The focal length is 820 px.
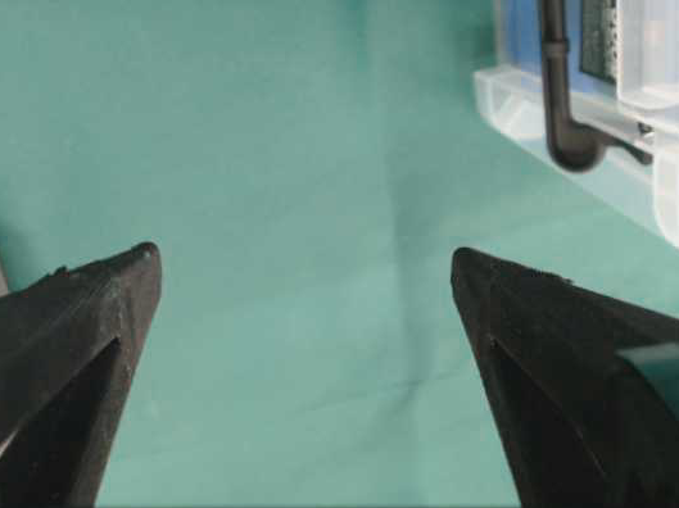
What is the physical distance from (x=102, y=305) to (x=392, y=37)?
0.286 meters

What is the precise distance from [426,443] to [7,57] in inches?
12.15

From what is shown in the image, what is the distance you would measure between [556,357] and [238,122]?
0.941 feet

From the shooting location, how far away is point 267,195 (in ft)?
1.307

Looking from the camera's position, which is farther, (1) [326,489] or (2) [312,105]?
(1) [326,489]

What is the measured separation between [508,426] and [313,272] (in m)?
0.286

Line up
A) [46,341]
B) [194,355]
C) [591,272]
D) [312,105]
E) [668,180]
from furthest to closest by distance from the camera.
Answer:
[591,272] > [194,355] > [312,105] > [668,180] > [46,341]

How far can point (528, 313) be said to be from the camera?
0.125 meters

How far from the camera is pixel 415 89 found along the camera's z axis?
398 millimetres

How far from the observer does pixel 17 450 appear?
12.4 centimetres

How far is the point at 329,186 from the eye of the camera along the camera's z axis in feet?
1.329

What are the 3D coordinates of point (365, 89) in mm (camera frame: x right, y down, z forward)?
(12, -79, 391)

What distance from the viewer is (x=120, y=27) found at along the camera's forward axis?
35.1 centimetres

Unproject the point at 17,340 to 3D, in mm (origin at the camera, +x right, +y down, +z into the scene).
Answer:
(-42, 11, 104)

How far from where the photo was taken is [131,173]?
0.377m

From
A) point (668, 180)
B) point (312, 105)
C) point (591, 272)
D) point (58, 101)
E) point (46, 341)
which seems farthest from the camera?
point (591, 272)

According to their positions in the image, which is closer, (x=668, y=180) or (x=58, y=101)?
(x=668, y=180)

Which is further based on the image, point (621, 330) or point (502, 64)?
point (502, 64)

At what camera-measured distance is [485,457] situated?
0.498 m

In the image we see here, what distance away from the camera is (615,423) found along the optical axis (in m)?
0.098

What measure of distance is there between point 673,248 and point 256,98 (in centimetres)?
26.0

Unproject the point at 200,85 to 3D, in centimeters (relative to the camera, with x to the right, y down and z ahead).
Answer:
(-6.3, -7.7, 37.0)

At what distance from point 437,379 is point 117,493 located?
187mm
